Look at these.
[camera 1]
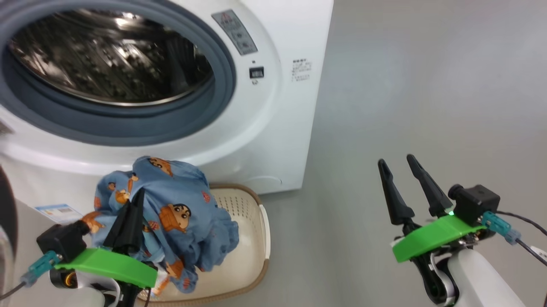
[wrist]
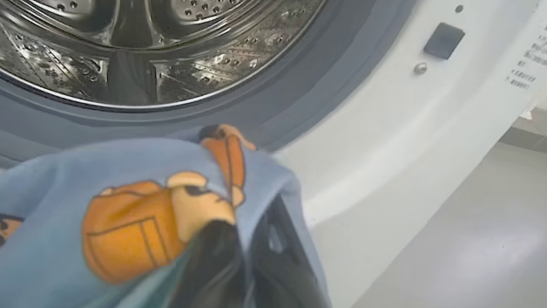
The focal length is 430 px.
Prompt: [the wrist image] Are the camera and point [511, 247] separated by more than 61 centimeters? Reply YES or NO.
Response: YES

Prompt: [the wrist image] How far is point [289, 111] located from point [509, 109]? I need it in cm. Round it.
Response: 16 centimeters

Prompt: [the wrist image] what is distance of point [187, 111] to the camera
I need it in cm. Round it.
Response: 33 centimeters

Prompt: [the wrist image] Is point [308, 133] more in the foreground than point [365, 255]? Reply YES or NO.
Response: YES

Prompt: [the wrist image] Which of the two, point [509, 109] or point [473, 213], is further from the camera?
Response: point [473, 213]

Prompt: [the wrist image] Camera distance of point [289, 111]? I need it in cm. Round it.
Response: 29 centimeters

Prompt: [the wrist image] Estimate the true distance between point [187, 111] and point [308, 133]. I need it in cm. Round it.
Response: 9 centimeters

